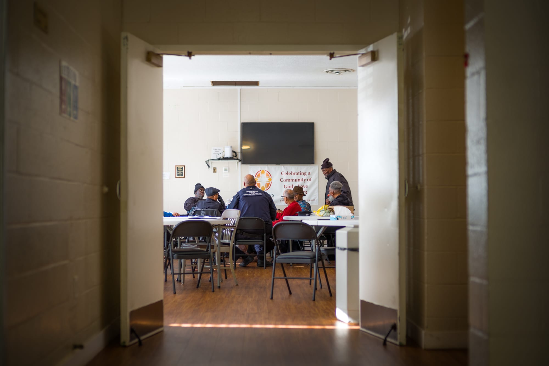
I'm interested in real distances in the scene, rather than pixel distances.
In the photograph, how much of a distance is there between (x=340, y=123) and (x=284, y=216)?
10.0 feet

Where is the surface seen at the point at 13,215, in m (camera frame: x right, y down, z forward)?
(-1.07, 0.13, 1.96)

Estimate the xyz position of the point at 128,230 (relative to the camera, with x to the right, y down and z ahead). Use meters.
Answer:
(-0.95, 0.31, 3.09)

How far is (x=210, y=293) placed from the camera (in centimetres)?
499

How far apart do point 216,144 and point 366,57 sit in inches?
228

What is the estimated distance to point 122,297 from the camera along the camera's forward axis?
3.06m

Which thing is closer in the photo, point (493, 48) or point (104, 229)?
point (493, 48)

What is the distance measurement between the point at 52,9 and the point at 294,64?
540 cm

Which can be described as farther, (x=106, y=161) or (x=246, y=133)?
(x=246, y=133)

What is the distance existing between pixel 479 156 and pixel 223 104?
7.45m

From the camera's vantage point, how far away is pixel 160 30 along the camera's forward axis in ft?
11.7

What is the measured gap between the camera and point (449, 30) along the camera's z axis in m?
3.17

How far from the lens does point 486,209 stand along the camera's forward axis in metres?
1.78

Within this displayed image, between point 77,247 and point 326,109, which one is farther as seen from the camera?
point 326,109

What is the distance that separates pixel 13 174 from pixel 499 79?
1.97m

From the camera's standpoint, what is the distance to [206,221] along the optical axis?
508 cm

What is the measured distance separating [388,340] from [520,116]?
6.30 ft

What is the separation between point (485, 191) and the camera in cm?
178

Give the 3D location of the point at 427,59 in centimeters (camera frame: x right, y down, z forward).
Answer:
(102, -82, 316)

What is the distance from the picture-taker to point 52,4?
2.34m

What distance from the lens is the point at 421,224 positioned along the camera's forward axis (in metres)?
3.19

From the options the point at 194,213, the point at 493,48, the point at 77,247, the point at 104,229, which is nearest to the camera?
the point at 493,48

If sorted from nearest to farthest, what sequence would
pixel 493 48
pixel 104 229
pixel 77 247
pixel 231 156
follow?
pixel 493 48 → pixel 77 247 → pixel 104 229 → pixel 231 156
